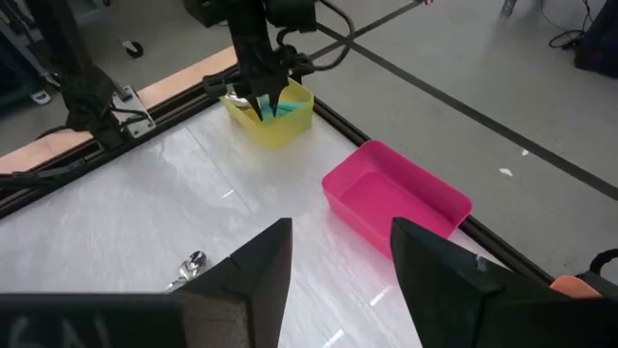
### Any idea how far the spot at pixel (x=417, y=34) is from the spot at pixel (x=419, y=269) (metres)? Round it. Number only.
2.61

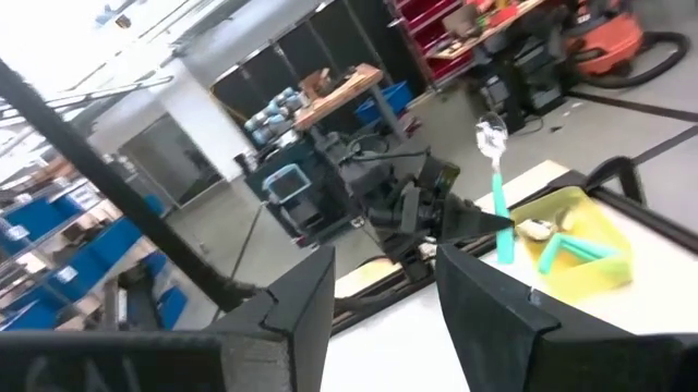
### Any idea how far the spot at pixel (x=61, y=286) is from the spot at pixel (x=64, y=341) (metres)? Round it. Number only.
3.84

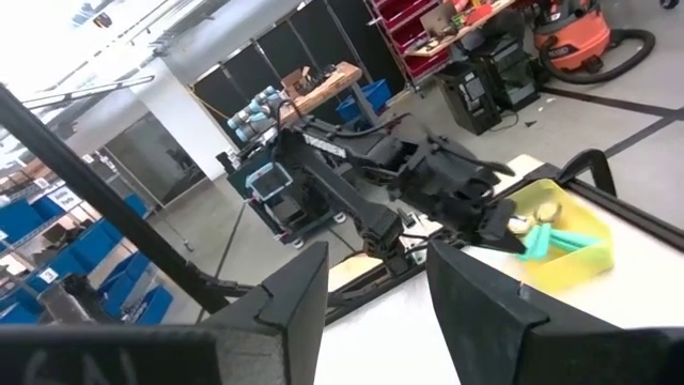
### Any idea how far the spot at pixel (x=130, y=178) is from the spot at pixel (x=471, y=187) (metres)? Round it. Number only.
5.67

